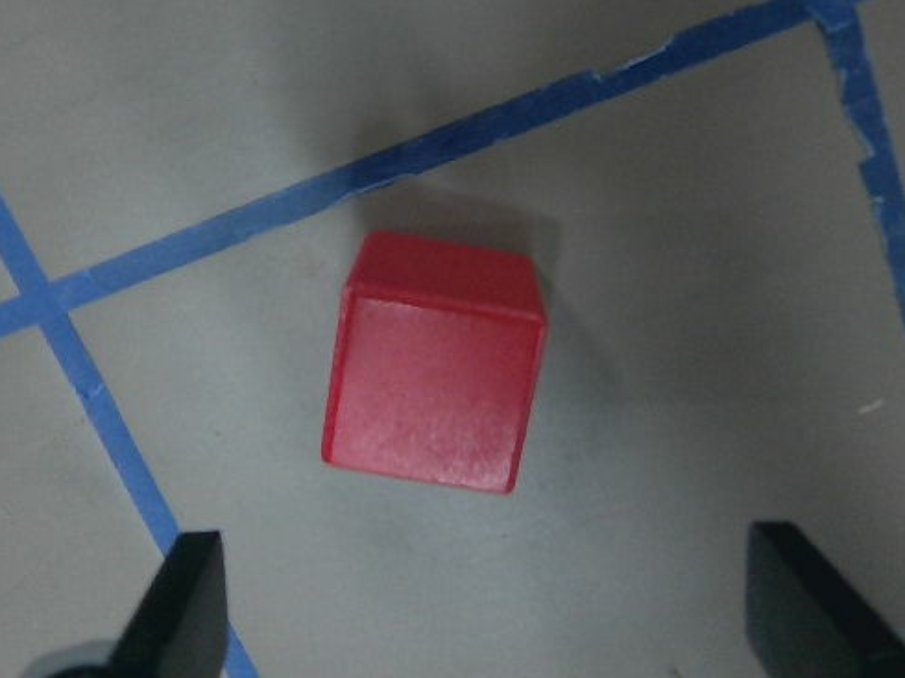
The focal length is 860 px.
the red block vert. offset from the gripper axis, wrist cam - up: 0.031 meters
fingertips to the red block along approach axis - 0.048 meters
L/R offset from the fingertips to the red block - left: 0.006 meters
